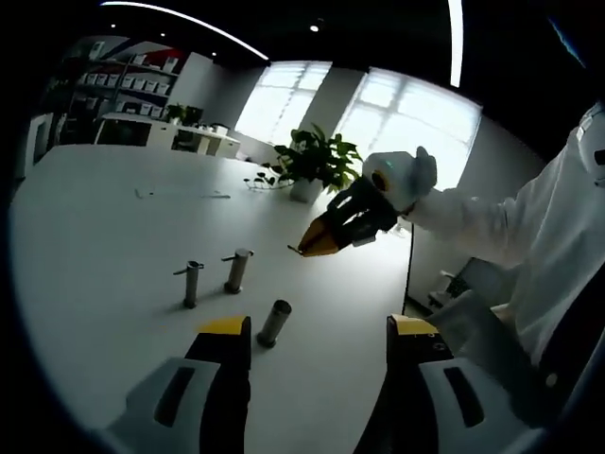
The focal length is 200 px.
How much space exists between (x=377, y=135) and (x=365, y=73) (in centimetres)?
110.7

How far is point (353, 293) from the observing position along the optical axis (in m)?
0.400

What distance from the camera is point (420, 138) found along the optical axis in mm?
2100

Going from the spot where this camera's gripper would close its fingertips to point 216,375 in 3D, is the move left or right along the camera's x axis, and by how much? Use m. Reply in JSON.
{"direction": "left", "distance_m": 0.039}

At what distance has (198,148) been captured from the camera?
9.614 feet

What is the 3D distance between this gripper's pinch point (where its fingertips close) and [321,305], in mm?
217

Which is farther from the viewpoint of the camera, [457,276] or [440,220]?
[457,276]

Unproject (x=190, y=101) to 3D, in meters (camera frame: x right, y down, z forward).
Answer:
(-3.200, -3.320, 3.577)

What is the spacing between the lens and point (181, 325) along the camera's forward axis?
0.549ft

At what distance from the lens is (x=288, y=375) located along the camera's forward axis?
178 mm

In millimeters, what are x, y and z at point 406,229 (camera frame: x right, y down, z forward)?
(1125, -22, 2278)

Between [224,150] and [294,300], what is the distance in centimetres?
326.5

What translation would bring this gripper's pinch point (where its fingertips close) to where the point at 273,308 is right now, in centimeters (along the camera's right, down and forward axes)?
(-4.6, 2.0, 7.4)

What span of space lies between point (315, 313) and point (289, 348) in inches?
3.51

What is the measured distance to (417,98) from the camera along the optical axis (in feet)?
6.605

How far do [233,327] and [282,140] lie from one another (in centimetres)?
352.0

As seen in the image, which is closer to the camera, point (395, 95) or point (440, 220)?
point (440, 220)

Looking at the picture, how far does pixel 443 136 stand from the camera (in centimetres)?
193.9

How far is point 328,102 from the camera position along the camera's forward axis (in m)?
2.577

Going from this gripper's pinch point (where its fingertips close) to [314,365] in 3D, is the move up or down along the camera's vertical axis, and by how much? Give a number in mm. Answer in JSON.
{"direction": "down", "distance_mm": 106}

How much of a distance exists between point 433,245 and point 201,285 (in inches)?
95.72

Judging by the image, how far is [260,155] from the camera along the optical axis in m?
3.393

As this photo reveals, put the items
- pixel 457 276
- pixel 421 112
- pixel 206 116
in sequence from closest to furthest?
pixel 457 276, pixel 421 112, pixel 206 116

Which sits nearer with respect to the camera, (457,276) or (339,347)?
(339,347)

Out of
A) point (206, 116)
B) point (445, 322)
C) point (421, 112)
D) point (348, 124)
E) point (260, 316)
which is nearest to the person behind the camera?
point (260, 316)

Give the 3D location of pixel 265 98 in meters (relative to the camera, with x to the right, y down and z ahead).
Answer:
(-1.015, -2.680, 3.323)

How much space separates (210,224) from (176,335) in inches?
10.74
